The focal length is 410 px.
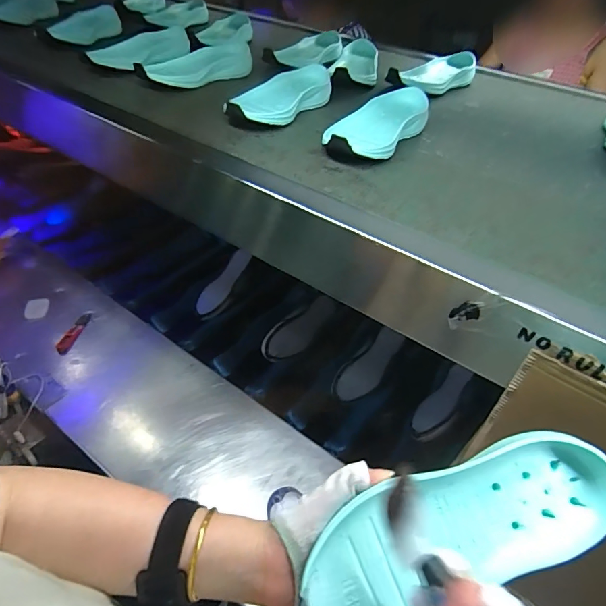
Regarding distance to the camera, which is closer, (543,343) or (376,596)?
(376,596)

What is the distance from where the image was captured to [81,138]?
0.588 metres

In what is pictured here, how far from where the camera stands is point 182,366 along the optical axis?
763 mm

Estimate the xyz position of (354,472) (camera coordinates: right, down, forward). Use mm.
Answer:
(38, 125, 301)

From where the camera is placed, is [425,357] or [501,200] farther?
[425,357]

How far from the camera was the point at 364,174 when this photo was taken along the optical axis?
0.493m

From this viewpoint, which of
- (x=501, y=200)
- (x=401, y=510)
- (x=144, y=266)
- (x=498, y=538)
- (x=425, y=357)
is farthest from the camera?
(x=144, y=266)

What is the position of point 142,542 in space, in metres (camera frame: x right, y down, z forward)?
(-0.113, 0.169, 0.287)

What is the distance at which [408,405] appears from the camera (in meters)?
0.764

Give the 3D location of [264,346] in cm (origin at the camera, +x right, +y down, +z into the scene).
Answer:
(-7.7, 8.6, 80.7)

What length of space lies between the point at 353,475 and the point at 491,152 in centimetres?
48.9

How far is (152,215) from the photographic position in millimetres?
1150

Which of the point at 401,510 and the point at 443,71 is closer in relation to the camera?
the point at 401,510

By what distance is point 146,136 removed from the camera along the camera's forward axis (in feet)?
1.703

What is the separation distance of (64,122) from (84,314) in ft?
1.243

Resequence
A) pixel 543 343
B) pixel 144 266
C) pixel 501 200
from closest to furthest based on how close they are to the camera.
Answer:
1. pixel 543 343
2. pixel 501 200
3. pixel 144 266

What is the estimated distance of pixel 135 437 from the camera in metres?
0.662

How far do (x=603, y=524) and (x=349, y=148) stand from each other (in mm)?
414

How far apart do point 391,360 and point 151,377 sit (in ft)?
1.471

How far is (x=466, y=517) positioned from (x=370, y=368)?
507mm

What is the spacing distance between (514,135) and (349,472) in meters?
0.585

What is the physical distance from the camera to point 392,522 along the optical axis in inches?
9.88

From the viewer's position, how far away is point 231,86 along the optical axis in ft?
2.364
